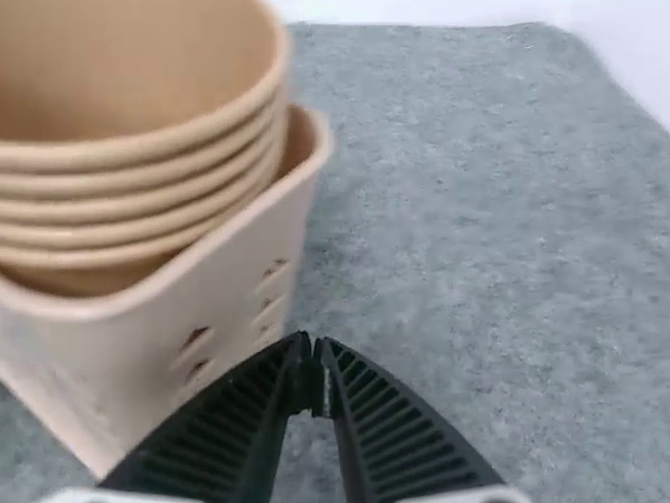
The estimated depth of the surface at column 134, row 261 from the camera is 8.5 centimetres.
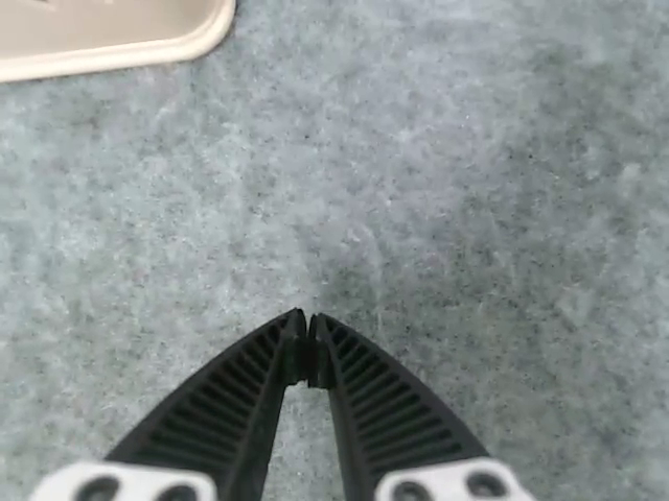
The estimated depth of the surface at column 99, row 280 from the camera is 14.6 centimetres.
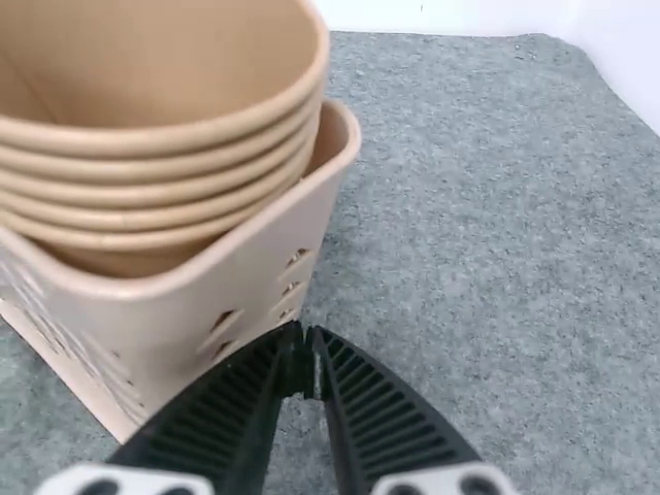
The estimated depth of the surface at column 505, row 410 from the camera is 24.8 centimetres.
